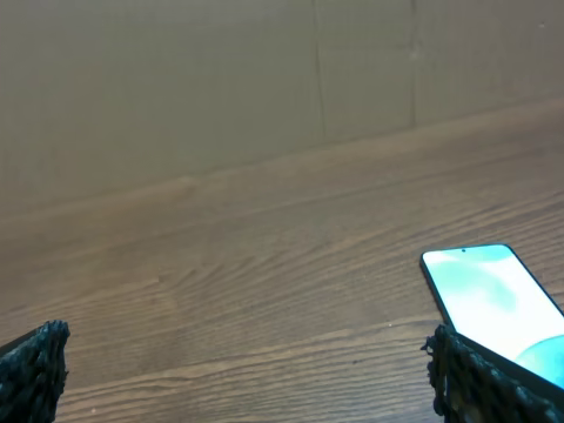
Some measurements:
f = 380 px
**Give the pixel coordinates of a tan wall.**
(113, 94)

**depth from camera for pixel (108, 49)
In metres, please. Answer in a sentence.**
The depth of pixel (108, 49) is 0.513m.

